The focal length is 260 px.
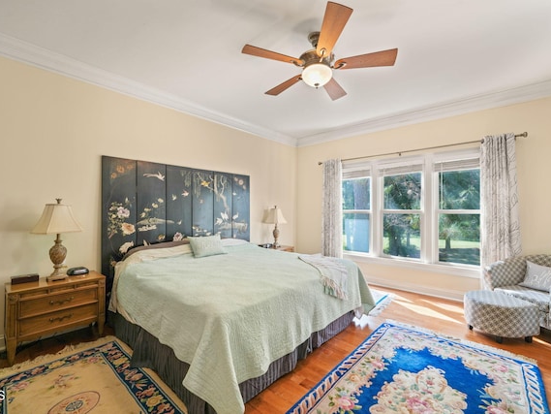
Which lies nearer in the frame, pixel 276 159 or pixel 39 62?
pixel 39 62

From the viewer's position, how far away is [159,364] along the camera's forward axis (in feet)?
6.46

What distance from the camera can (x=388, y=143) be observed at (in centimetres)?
430

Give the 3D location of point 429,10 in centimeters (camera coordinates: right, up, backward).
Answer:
(116, 148, -189)

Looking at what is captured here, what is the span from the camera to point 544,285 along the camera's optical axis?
268 cm

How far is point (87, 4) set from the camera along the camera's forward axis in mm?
1948

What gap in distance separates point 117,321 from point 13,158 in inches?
72.3

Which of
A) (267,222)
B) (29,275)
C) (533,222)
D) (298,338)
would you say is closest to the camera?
(298,338)

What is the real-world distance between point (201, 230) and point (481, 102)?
429 cm

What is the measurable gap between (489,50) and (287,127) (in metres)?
2.98

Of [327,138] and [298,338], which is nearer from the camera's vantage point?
[298,338]

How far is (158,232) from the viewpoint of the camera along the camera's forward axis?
3.33 meters

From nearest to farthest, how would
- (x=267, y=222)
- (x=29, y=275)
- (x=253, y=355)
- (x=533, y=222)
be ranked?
(x=253, y=355) < (x=29, y=275) < (x=533, y=222) < (x=267, y=222)

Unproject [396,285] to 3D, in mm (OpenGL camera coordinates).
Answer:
(2027, -1311, -4220)

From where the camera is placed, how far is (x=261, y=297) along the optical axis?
184cm

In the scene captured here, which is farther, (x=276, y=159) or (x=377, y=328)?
(x=276, y=159)

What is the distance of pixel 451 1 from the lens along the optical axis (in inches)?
71.2

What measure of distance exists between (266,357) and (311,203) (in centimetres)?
386

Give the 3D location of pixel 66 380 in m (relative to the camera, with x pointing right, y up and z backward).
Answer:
(-1.58, -1.31, -1.99)

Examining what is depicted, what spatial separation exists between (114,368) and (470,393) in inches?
107

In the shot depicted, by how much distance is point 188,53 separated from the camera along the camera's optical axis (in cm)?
253

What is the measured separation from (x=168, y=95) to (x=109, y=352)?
300 cm

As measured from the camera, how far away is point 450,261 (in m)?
3.79
